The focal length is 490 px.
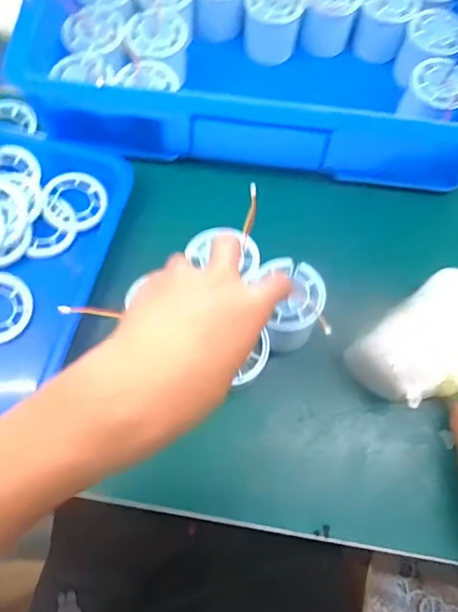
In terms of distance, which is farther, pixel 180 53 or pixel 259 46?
pixel 259 46

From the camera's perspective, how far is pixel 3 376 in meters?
0.398

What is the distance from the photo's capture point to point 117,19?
1.460ft

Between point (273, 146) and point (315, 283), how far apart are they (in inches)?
6.04

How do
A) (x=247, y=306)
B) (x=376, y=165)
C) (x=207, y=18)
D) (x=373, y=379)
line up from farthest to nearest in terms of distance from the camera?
(x=207, y=18)
(x=376, y=165)
(x=373, y=379)
(x=247, y=306)

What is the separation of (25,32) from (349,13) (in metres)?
0.296

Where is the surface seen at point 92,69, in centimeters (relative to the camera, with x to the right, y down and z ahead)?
(-11.9, -20.7, 42.7)

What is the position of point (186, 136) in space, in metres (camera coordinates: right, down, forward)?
(-0.037, -0.150, 0.430)

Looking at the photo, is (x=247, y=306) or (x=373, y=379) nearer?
(x=247, y=306)

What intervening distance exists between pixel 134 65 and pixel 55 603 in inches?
21.11

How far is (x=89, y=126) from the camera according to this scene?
0.425 metres

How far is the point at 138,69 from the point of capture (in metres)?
0.427

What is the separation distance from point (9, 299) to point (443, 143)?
38.6 centimetres

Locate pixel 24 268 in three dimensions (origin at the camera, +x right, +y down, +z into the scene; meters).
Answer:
(-0.175, -0.032, 0.417)

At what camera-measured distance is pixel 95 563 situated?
50.6 centimetres

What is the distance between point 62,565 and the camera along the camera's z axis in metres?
0.520

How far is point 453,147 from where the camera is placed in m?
0.409

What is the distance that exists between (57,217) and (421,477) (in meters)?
0.377

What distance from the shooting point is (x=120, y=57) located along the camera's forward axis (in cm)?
43.9

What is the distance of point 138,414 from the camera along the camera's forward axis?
0.712ft

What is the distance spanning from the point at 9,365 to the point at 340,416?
277 millimetres

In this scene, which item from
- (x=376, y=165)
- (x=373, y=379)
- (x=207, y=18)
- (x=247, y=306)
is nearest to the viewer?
(x=247, y=306)

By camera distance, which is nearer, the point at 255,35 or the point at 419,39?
the point at 419,39
